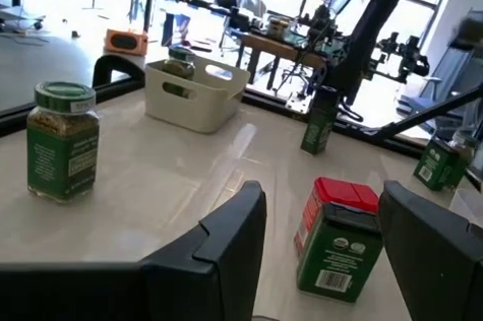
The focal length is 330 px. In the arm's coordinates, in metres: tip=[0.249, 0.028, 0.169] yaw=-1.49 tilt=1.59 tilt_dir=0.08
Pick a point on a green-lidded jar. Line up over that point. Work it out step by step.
Green-lidded jar: at (62, 127)
Where the gripper would land: below the picture
Error right in the picture ~ -0.214 m
Error up in the picture ~ 0.209 m
Picture right, in the arm's axes = (cos(yaw), sin(yaw)) = (cos(-1.49), sin(-1.49)) = (0.081, -0.997)
Picture up, in the arm's axes = (-sin(yaw), cos(yaw)) = (0.997, 0.081)
Move = error right * picture right + error up * picture up = -0.214 * (0.081, -0.997) + 0.209 * (0.997, 0.081) = (0.191, 0.230) m
Target = tip + move = (0.249, 0.028) + (0.191, 0.230) = (0.440, 0.258) m
Distance to move = sqrt(0.191**2 + 0.230**2) = 0.299 m
Lined up before the move (within 0.02 m)? 0.299 >= 0.02, so no
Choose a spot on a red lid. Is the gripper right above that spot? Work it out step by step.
Red lid: at (352, 194)
Where the gripper would land: below the picture
Error right in the picture ~ 0.078 m
Error up in the picture ~ 0.194 m
Picture right, in the arm's axes = (cos(yaw), sin(yaw)) = (cos(-1.49), sin(-1.49)) = (0.081, -0.997)
Picture up, in the arm's axes = (-sin(yaw), cos(yaw)) = (0.997, 0.081)
Move = error right * picture right + error up * picture up = 0.078 * (0.081, -0.997) + 0.194 * (0.997, 0.081) = (0.200, -0.062) m
Target = tip + move = (0.249, 0.028) + (0.200, -0.062) = (0.449, -0.034) m
Distance to move = sqrt(0.200**2 + (-0.062)**2) = 0.209 m
Lined up (within 0.02 m)? 0.209 >= 0.02, so no
